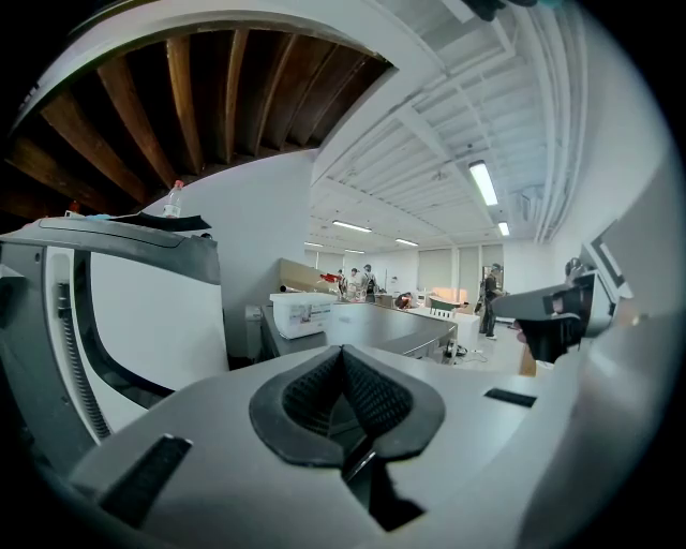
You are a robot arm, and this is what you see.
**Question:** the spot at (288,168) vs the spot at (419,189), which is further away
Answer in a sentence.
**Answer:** The spot at (419,189) is more distant.

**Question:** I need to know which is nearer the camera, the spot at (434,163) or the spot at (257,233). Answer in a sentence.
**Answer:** The spot at (257,233) is in front.

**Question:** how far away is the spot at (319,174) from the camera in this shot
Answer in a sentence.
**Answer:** It's roughly 2.03 m from the lens.

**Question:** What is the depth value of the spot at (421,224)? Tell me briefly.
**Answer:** 3.91 m from the camera.

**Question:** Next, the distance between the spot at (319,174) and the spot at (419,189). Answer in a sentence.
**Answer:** It comes to 1.76 m.

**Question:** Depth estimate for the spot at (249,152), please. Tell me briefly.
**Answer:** Around 1.19 m.

